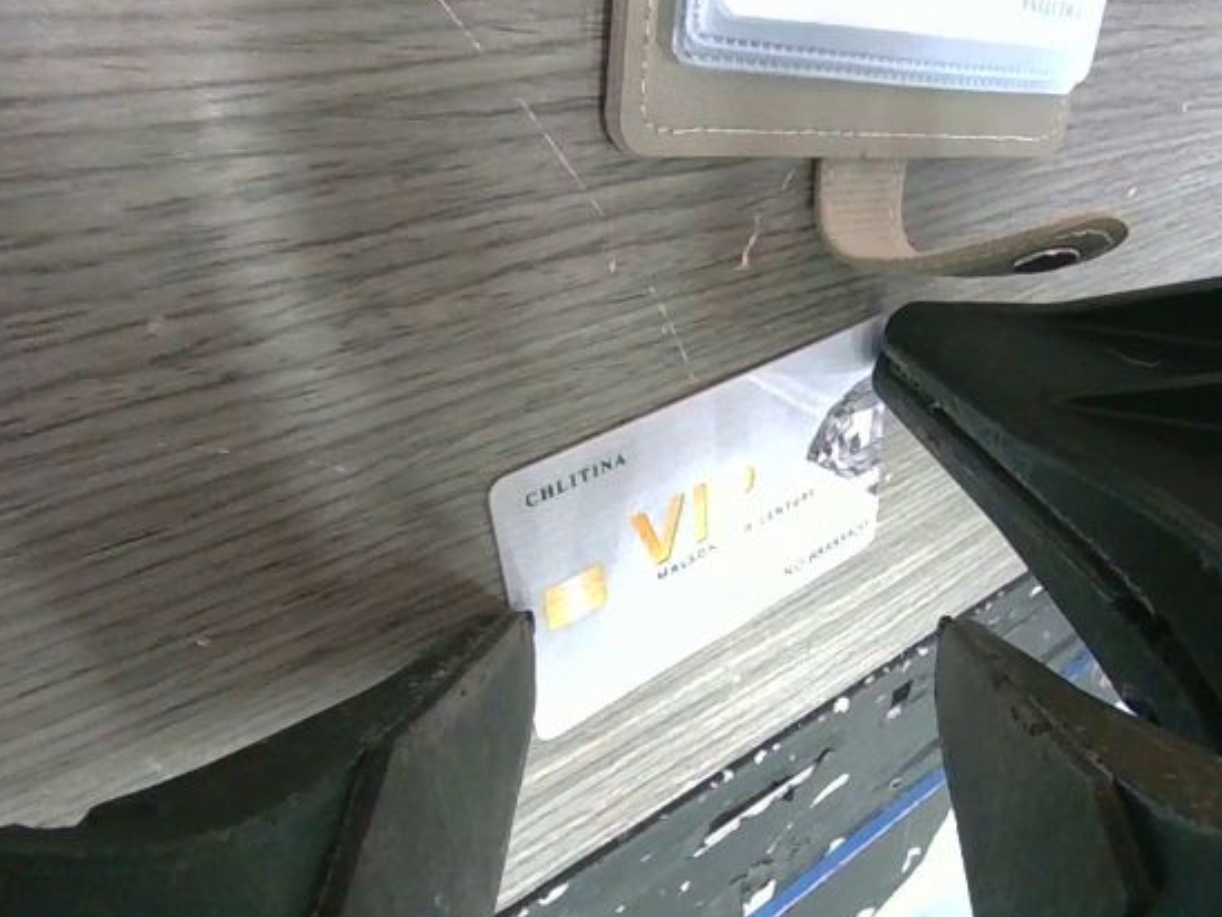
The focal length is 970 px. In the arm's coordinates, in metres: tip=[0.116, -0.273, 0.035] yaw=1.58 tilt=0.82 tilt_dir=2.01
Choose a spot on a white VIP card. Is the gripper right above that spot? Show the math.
White VIP card: at (679, 520)
Where the gripper would land: (639, 564)
Error right in the image ≈ 0.009 m
Error up in the image ≈ 0.005 m
Image right, in the arm's axes = (cos(yaw), sin(yaw)) = (cos(1.58), sin(1.58)) = (-0.009, 1.000)
Image up, in the arm's axes = (-sin(yaw), cos(yaw)) = (-1.000, -0.009)
Move = error right * image right + error up * image up = 0.009 * (-0.009, 1.000) + 0.005 * (-1.000, -0.009) = (-0.005, 0.009) m
Target = tip + move = (0.116, -0.273) + (-0.005, 0.009) = (0.111, -0.264) m
Distance to move = sqrt((-0.005)^2 + 0.009^2) = 0.010 m
Lined up (within 0.02 m)? 0.010 < 0.02, so yes
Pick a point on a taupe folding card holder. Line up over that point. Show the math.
Taupe folding card holder: at (685, 112)
Where the gripper would land: (639, 564)
Error right in the image ≈ 0.008 m
Error up in the image ≈ 0.072 m
Image right, in the arm's axes = (cos(yaw), sin(yaw)) = (cos(1.58), sin(1.58)) = (-0.009, 1.000)
Image up, in the arm's axes = (-sin(yaw), cos(yaw)) = (-1.000, -0.009)
Move = error right * image right + error up * image up = 0.008 * (-0.009, 1.000) + 0.072 * (-1.000, -0.009) = (-0.072, 0.007) m
Target = tip + move = (0.116, -0.273) + (-0.072, 0.007) = (0.044, -0.266) m
Distance to move = sqrt((-0.072)^2 + 0.007^2) = 0.072 m
Already lined up (within 0.02 m)? 0.072 >= 0.02, so no
